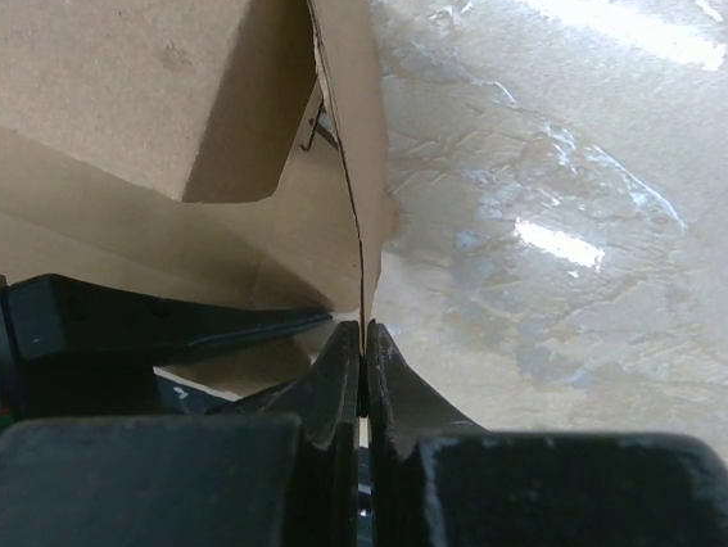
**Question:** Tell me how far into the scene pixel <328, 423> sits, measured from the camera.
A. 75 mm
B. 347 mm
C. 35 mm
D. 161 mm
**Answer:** A.

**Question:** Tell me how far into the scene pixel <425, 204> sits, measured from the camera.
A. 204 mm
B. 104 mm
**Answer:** A.

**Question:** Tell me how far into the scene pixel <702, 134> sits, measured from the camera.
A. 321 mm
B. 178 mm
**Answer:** B.

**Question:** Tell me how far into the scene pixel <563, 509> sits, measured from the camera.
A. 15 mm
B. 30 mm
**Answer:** B.

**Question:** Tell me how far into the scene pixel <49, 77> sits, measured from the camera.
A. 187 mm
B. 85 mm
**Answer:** B.

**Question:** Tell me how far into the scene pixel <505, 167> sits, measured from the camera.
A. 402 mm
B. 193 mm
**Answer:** B.

